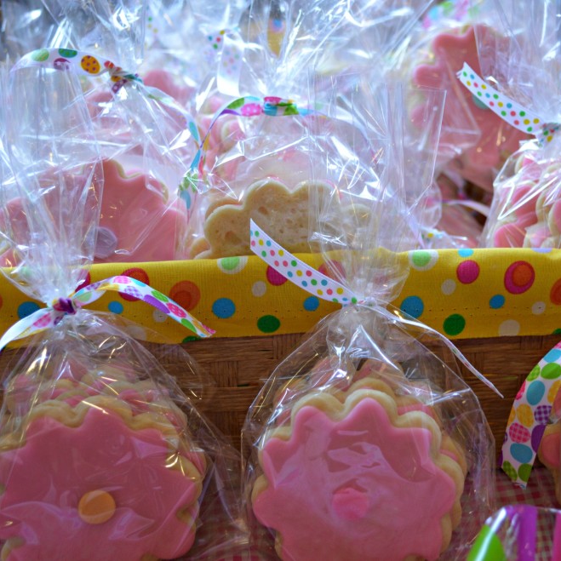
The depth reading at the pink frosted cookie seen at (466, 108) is 65 cm.
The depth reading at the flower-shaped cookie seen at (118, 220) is 55 cm.
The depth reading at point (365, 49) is 63 cm.
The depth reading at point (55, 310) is 49 cm.
